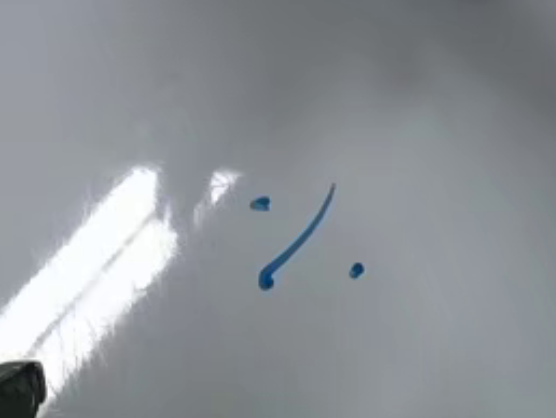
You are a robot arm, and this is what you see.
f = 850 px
<question>How far away from the viewer does the drawings located at column 294, row 246 sit? Answer in a sentence.</question>
<answer>The depth is 19.4 centimetres.</answer>
<question>How far away from the viewer does point column 151, row 367 sit? Answer in a sentence.</question>
<answer>The depth is 16.6 centimetres.</answer>
<question>How far away from the viewer does point column 335, row 205 sit? Answer in a sentence.</question>
<answer>The depth is 20.4 centimetres.</answer>
<question>How far away from the viewer does point column 171, row 345 sit? Answer in a sentence.</question>
<answer>The depth is 17.0 centimetres.</answer>
<question>How far away from the viewer does point column 42, row 188 sit? Answer in a sentence.</question>
<answer>The depth is 17.4 centimetres.</answer>
<question>How far away from the viewer does point column 526, row 238 sit? Answer in a sentence.</question>
<answer>The depth is 22.5 centimetres.</answer>
<question>Camera distance of point column 173, row 326? Tell me briefly.</question>
<answer>Depth: 17.2 centimetres.</answer>
<question>At what distance from the camera does point column 479, row 65 appear? Tell me briefly.</question>
<answer>Roughly 24.6 centimetres from the viewpoint.</answer>
